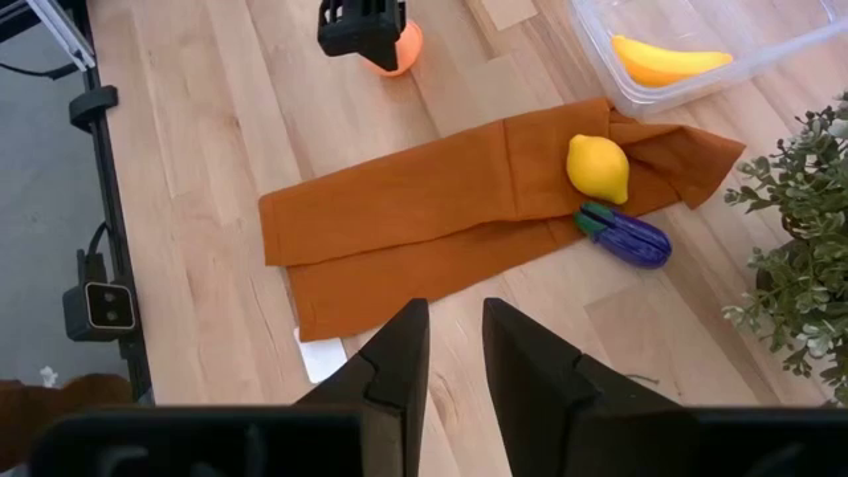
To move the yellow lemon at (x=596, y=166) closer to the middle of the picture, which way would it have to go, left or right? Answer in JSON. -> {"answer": "left"}
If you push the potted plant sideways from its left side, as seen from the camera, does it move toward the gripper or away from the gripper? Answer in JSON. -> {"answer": "away from the gripper"}
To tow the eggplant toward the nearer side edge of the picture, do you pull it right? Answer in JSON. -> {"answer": "yes"}
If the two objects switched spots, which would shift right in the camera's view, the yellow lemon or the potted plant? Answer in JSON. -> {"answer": "the yellow lemon"}
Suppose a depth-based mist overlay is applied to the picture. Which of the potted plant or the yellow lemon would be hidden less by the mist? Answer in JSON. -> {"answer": "the potted plant"}
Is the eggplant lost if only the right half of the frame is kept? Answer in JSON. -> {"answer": "no"}
